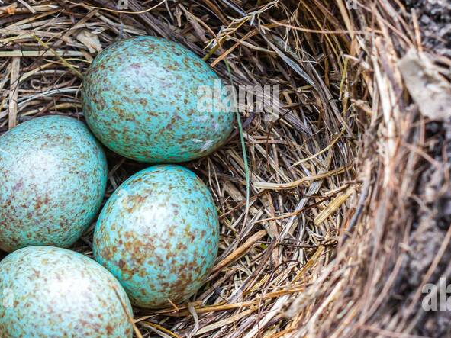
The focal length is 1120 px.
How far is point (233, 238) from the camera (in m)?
0.21
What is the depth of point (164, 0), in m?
0.21
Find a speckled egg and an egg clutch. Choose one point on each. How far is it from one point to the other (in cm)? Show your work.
Speckled egg: at (155, 101), depth: about 20.0 cm
Egg clutch: at (127, 226), depth: about 19.8 cm
Gap in the image plane: about 2.3 cm
Depth gap = 20.0 - 19.8 = 0.2 cm
Straight-line distance = sqrt(gap in the image plane^2 + depth gap^2) = sqrt(2.3^2 + 0.2^2) = 2.3 cm
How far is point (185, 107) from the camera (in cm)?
20.1
